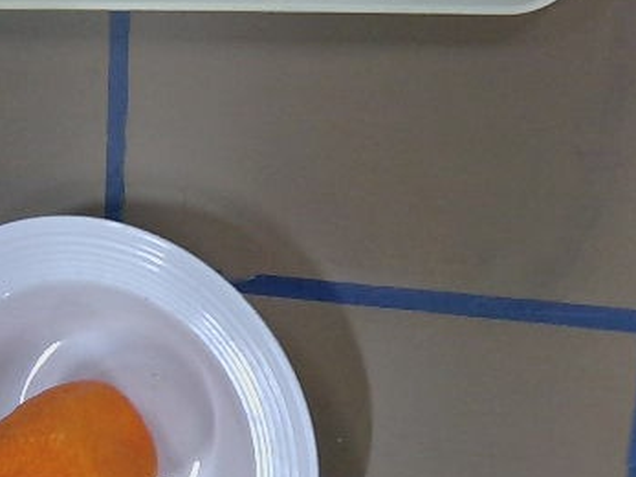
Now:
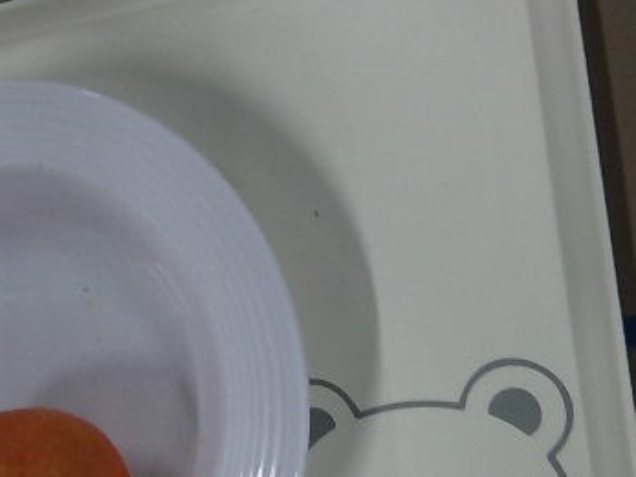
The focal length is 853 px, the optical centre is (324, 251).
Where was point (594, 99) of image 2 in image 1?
out of view
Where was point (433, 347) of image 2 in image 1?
out of view
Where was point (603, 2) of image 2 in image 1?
out of view
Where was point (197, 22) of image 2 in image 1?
out of view
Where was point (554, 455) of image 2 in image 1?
out of view
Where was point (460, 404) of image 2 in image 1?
out of view
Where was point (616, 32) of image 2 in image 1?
out of view
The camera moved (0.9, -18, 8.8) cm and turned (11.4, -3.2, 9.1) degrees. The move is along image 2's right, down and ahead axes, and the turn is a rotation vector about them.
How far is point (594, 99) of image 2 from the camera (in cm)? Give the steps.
In image 1: out of view, so can't triangulate
Estimated depth: about 27.2 cm
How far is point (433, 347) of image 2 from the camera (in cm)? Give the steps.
In image 1: out of view, so can't triangulate
Estimated depth: about 28.2 cm
